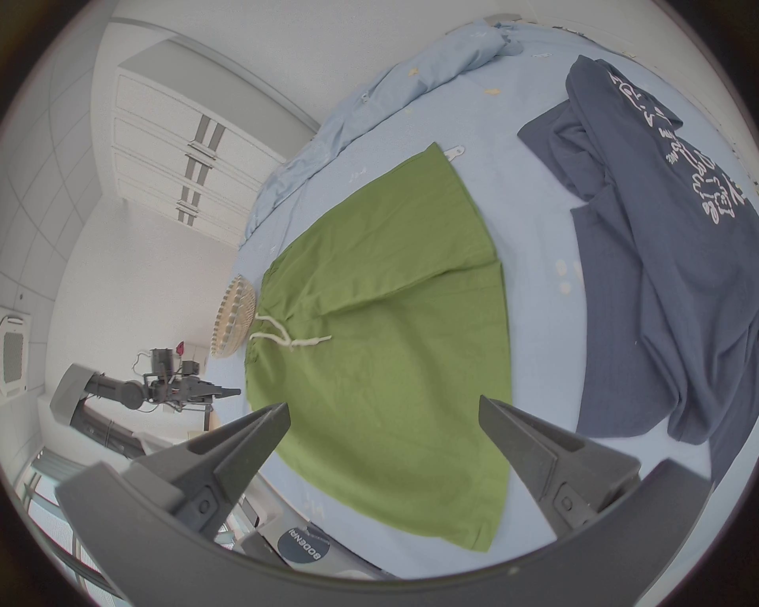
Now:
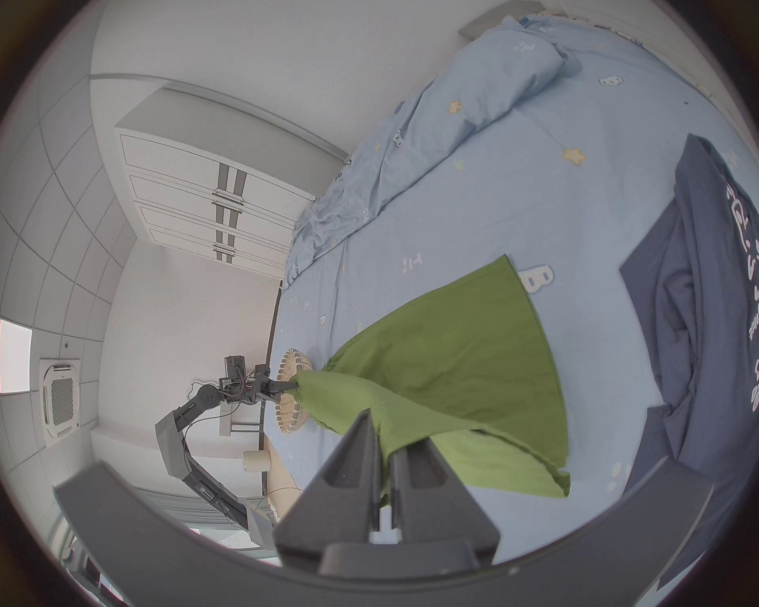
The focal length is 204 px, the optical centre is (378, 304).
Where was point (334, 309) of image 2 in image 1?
[285, 235]
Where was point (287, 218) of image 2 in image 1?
[254, 180]
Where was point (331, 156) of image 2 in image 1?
[308, 128]
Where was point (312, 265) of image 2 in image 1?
[271, 214]
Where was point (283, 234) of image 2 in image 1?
[248, 197]
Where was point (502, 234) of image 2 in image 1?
[430, 138]
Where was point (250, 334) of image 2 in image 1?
[199, 310]
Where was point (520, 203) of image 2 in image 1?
[447, 119]
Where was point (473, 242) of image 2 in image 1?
[408, 147]
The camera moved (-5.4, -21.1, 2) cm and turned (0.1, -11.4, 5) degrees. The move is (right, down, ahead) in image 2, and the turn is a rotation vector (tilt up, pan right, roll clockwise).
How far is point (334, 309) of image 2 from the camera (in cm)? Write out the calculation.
Same point in image 1: (285, 235)
Lens distortion: too large to triangulate
Depth ≈ 62.3 cm
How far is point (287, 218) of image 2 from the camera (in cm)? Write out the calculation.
Same point in image 1: (254, 180)
Lens distortion: too large to triangulate
Depth ≈ 139.0 cm
